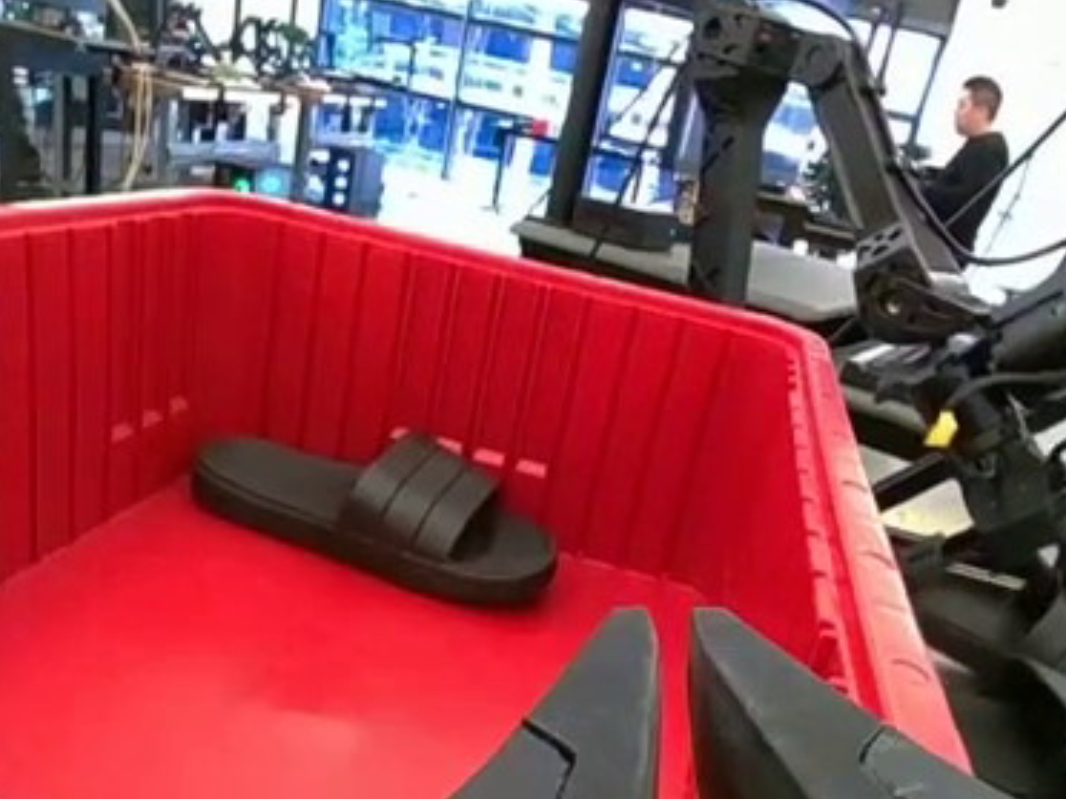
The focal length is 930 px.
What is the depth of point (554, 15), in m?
5.398
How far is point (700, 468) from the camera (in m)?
0.632
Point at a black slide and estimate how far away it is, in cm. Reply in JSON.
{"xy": [402, 514], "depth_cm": 57.5}
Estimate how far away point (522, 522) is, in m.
0.649
